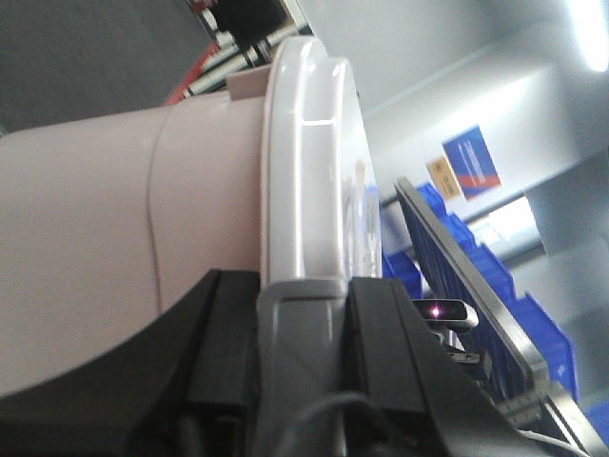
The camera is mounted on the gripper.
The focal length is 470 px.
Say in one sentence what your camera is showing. A large, smooth white object fills much of a tilted view, with dark gripper parts at the bottom and blue bins in the blurry background.
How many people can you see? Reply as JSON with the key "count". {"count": 0}
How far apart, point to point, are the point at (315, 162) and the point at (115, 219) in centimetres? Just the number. 5.9
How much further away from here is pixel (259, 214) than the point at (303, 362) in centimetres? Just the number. 2.7
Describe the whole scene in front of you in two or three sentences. A smooth, pale object with a rounded white rim is very close to the camera, just above the dark parts of the gripper. Behind it, the tilted view shows a row of blue bins, a grey panel-like structure and a pale ceiling with bright lights. A dark surface fills the upper left.
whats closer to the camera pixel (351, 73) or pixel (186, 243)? pixel (186, 243)
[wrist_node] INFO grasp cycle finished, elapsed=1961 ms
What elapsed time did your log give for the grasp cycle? The log gave an elapsed time of 1961 ms.
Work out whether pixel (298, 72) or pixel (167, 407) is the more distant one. pixel (298, 72)
